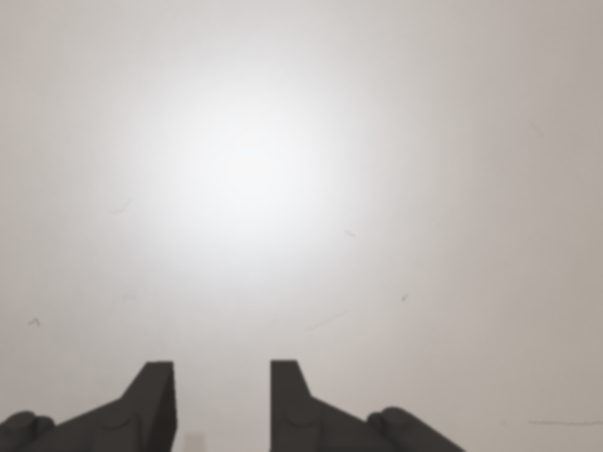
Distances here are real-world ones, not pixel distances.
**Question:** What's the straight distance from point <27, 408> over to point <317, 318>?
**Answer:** 8.8 cm

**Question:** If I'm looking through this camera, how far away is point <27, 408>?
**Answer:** 14.5 cm

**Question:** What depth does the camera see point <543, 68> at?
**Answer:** 13.0 cm

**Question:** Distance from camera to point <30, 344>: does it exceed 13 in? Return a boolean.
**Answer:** False

